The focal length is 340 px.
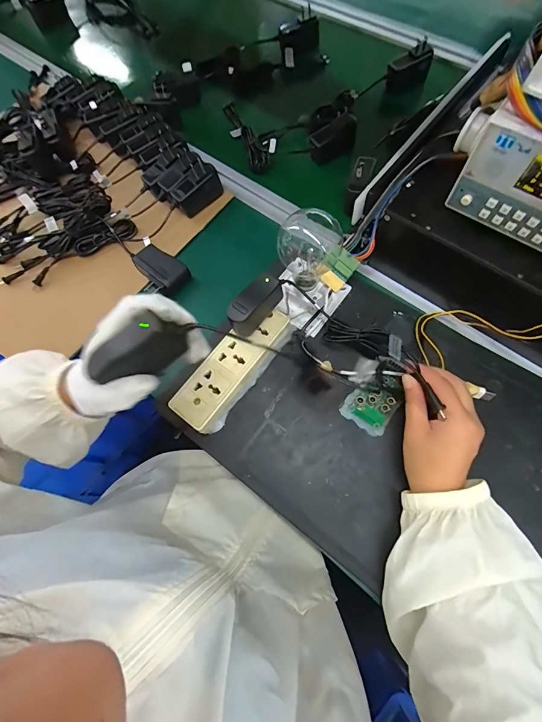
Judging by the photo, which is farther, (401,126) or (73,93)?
(73,93)

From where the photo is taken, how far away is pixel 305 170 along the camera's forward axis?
57.7 centimetres

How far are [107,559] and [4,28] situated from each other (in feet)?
3.915

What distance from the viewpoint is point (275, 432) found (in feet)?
1.305

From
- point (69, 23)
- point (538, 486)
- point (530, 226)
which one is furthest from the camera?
point (69, 23)

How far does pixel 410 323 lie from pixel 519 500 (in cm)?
22.1

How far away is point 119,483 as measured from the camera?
551 mm

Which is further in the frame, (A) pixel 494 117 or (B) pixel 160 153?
(B) pixel 160 153

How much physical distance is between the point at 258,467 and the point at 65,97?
689mm

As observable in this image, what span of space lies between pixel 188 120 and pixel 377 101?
33.0cm

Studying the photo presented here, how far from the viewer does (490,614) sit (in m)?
0.269

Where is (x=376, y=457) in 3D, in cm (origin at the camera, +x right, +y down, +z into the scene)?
(11.8, 10.7, 38.0)

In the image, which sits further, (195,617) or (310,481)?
(310,481)

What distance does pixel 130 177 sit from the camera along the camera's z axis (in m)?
0.530

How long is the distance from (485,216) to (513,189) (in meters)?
0.034

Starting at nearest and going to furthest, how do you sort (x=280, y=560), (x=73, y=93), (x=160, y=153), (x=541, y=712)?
(x=541, y=712), (x=280, y=560), (x=160, y=153), (x=73, y=93)

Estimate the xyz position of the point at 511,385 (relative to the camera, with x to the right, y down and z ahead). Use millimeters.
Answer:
(275, 28, 391)

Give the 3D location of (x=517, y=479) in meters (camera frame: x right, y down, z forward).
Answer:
(0.257, 0.123, 0.355)

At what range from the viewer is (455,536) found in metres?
0.283

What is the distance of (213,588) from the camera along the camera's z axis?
0.953ft

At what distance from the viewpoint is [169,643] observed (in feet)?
0.706

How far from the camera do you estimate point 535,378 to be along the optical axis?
15.36 inches

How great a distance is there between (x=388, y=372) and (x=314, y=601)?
0.279 metres
